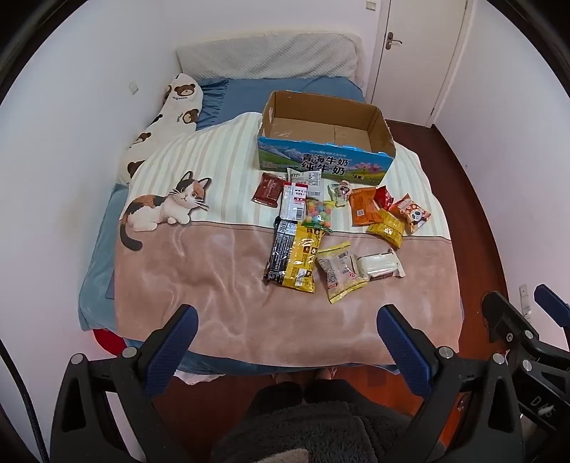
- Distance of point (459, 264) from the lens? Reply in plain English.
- The camera is separated from point (459, 264) by 1.257 metres.
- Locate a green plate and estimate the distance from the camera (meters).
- I can't see the green plate here.
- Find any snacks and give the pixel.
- (319, 213)
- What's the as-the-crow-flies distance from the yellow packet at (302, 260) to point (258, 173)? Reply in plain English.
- The vector from the yellow packet at (302, 260) to point (258, 173) has a length of 0.256 metres.
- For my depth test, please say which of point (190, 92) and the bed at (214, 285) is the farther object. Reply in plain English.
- Ranking point (190, 92) and the bed at (214, 285) by depth, the farther comes out as point (190, 92).
